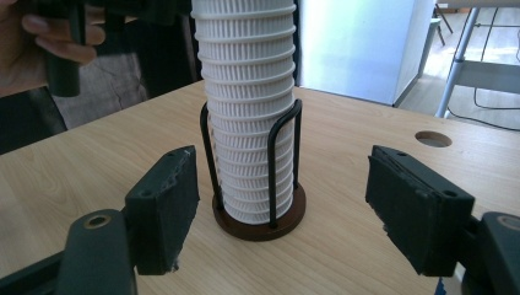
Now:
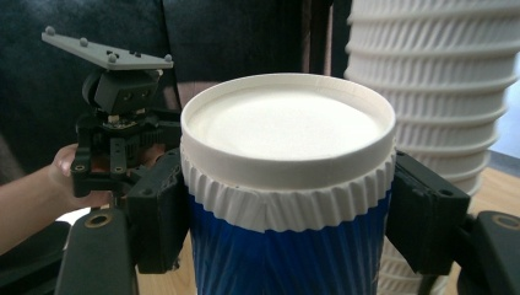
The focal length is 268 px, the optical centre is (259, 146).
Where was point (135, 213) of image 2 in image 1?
on the gripper
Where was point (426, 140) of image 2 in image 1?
[244, 33]
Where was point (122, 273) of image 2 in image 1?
on the gripper
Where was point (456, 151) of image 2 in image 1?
[265, 39]
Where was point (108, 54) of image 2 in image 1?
out of view
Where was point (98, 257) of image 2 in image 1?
on the gripper
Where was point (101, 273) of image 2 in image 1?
on the gripper
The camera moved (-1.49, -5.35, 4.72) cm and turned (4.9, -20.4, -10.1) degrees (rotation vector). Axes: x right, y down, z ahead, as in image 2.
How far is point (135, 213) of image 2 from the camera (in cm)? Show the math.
Same point in image 1: it moves with the camera, so can't triangulate
Estimated depth ≈ 6.6 cm
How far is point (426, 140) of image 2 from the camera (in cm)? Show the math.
Same point in image 1: (244, 33)
Lens distortion: small
Corrected for the turn = (244, 33) rotated by (-4.9, 20.4, 10.1) degrees = (360, 61)
Disparity in y = 61 - 140 = -79 px
Pixels from centre = 61 - 146 = -85 px
Depth = (focal length · move down - pixels from centre · move ahead) / disparity = (268 · (-5.35) - (-85) · 4.72) / (-79) = (-1433.8 - (-401.2)) / (-79) = -1032.6 / (-79) = 13.1 cm
